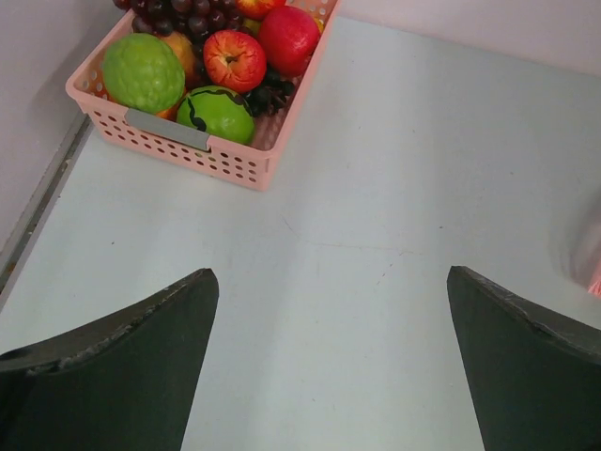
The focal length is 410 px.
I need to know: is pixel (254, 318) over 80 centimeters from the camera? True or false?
false
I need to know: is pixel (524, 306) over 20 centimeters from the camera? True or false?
false
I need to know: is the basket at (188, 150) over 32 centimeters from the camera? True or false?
true
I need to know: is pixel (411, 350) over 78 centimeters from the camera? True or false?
false
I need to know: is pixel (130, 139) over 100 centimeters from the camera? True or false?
false
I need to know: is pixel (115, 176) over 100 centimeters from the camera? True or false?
false
